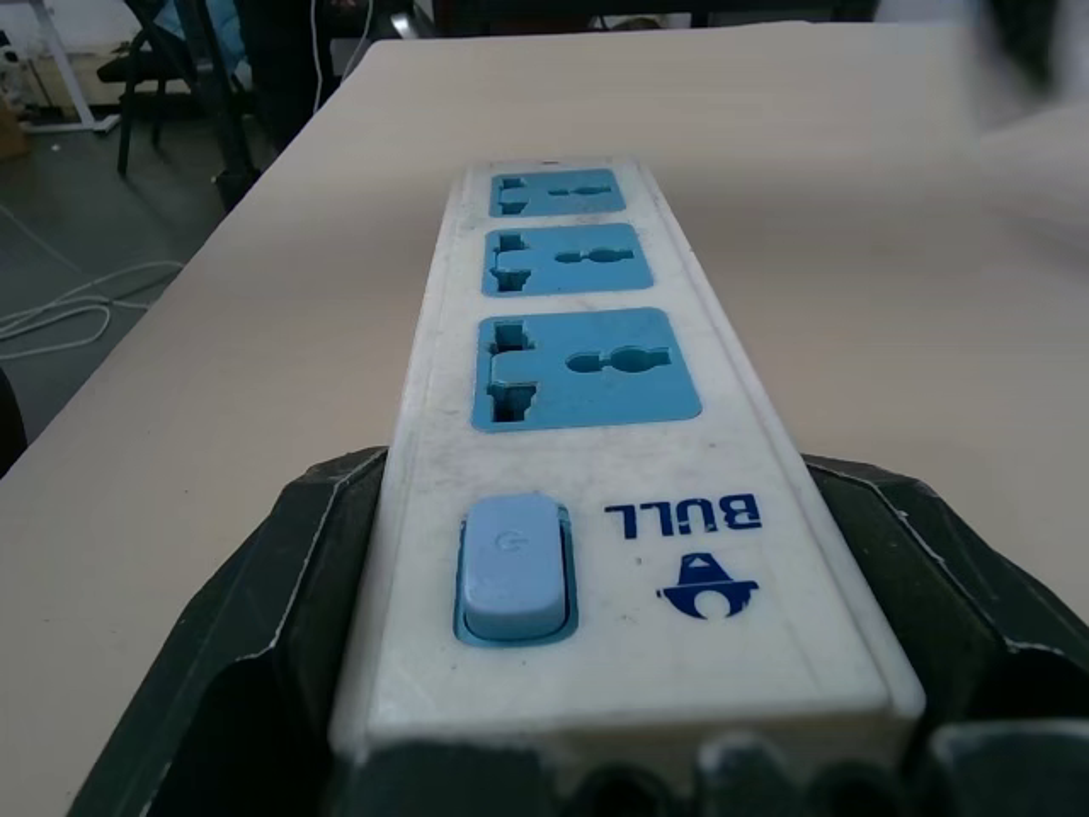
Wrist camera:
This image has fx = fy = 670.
Width across the pale blue switch, please. Round it.

0.01 metres.

